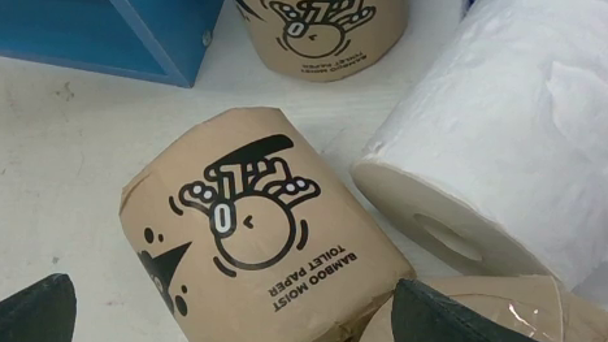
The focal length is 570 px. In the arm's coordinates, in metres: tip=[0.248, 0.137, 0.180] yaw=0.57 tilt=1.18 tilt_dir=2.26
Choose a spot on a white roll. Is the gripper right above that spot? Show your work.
White roll: pixel (512, 160)
Spot straight below the gripper: (293, 319)
Error right in the image ~ 0.086 m
Error up in the image ~ 0.055 m
Image right, in the arm's axes = (cos(yaw), sin(yaw)) = (cos(0.57), sin(0.57)) = (0.842, 0.540)
Image up, in the arm's axes = (-sin(yaw), cos(yaw)) = (-0.540, 0.842)
Move = error right * image right + error up * image up = 0.086 * (0.842, 0.540) + 0.055 * (-0.540, 0.842) = (0.043, 0.093) m
Target = tip + move = (0.248, 0.137) + (0.043, 0.093) = (0.291, 0.230) m
Length of the move = sqrt(0.043**2 + 0.093**2) = 0.102 m
Lined up (within 0.02 m)? 0.102 >= 0.02, so no
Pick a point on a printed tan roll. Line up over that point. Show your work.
Printed tan roll: pixel (276, 264)
Spot straight below the gripper: (293, 319)
Error right in the image ~ -0.007 m
Error up in the image ~ 0.022 m
Image right, in the arm's axes = (cos(yaw), sin(yaw)) = (cos(0.57), sin(0.57)) = (0.842, 0.540)
Image up, in the arm's axes = (-sin(yaw), cos(yaw)) = (-0.540, 0.842)
Move = error right * image right + error up * image up = -0.007 * (0.842, 0.540) + 0.022 * (-0.540, 0.842) = (-0.018, 0.015) m
Target = tip + move = (0.248, 0.137) + (-0.018, 0.015) = (0.230, 0.152) m
Length of the move = sqrt((-0.018)**2 + 0.015**2) = 0.023 m
Lined up to begin with (within 0.02 m)? 0.023 >= 0.02, so no
